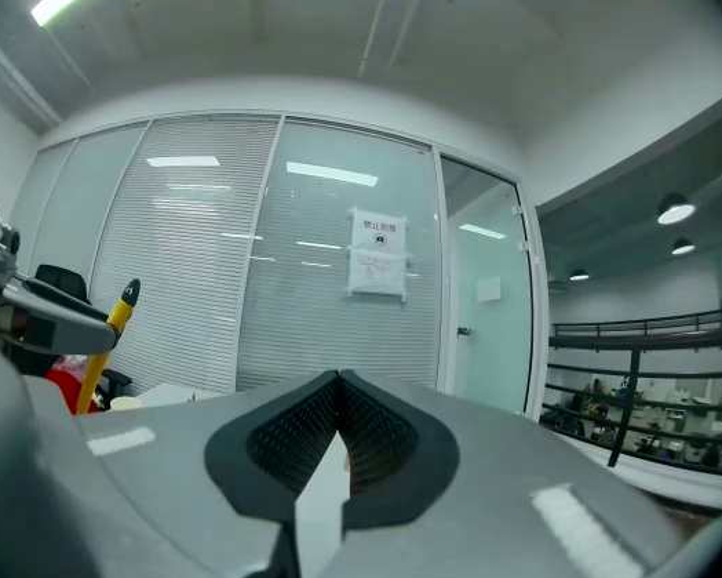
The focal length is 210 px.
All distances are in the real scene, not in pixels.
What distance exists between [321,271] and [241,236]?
0.450m

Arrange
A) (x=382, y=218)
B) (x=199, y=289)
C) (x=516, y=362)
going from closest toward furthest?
(x=199, y=289), (x=382, y=218), (x=516, y=362)

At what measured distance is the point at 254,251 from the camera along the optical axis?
95.1cm

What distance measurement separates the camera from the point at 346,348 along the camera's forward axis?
1.017 metres

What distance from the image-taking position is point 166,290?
81.5 centimetres

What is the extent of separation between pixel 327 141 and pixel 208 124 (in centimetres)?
82.5

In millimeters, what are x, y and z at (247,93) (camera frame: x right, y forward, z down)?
(-795, 996, -1397)

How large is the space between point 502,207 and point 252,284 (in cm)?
199.0

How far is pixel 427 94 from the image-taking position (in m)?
1.337

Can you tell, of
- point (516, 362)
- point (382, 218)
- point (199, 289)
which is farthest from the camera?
point (516, 362)

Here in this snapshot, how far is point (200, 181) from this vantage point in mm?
895

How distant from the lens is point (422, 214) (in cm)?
118.7

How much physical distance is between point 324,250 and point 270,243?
277mm

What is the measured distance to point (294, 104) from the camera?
106.9 centimetres

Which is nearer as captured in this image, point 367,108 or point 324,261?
point 324,261

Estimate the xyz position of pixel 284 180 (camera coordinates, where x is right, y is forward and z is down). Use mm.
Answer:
(-420, 1018, -603)

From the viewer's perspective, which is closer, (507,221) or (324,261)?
(324,261)

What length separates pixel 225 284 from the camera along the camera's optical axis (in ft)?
2.950

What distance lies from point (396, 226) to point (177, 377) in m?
1.416

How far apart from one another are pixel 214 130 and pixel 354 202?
1057 millimetres

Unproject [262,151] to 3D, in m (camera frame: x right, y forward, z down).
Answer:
(-0.573, 0.997, -0.810)

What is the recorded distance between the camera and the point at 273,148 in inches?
39.60

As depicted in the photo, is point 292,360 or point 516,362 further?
point 516,362
